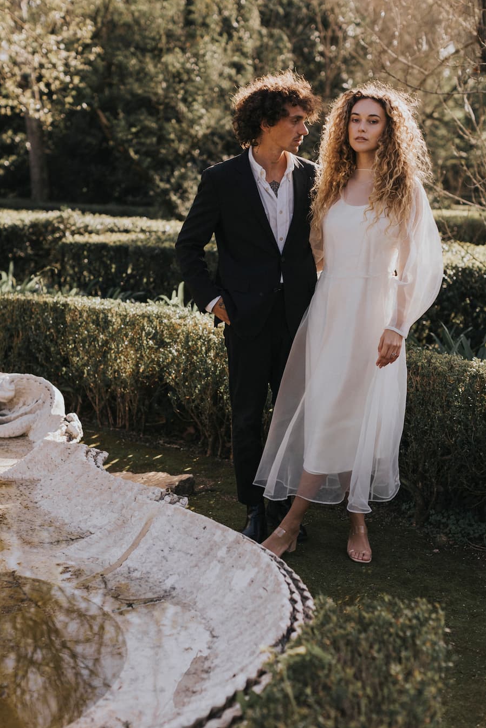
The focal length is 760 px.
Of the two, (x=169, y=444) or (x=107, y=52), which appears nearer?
(x=169, y=444)

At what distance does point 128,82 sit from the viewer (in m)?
15.3

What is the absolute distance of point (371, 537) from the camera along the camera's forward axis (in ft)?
11.7

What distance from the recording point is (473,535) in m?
3.56

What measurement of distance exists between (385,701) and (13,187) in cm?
2137

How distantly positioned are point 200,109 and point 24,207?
539cm

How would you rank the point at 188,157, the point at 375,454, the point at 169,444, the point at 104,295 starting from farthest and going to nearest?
1. the point at 188,157
2. the point at 104,295
3. the point at 169,444
4. the point at 375,454

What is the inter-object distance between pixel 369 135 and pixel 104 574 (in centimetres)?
192

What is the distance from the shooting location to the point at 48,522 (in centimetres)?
279

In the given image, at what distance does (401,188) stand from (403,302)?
0.44m

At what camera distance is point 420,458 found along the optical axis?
3606 mm

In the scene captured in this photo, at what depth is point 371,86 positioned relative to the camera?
310 centimetres

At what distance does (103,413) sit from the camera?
527 centimetres

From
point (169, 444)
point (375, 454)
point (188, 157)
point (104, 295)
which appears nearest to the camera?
point (375, 454)

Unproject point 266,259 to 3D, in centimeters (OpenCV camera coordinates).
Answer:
(10, -44, 320)

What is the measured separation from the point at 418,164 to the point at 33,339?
10.8 ft

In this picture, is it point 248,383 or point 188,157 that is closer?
point 248,383

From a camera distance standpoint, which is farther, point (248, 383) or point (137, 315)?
point (137, 315)

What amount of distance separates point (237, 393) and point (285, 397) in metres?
0.21

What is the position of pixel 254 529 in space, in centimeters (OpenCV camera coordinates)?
(5, 74, 342)

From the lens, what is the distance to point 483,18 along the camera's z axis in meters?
4.89

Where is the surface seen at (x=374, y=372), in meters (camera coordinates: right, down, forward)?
(0.54, 0.04, 3.12)

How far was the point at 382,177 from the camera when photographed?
117 inches
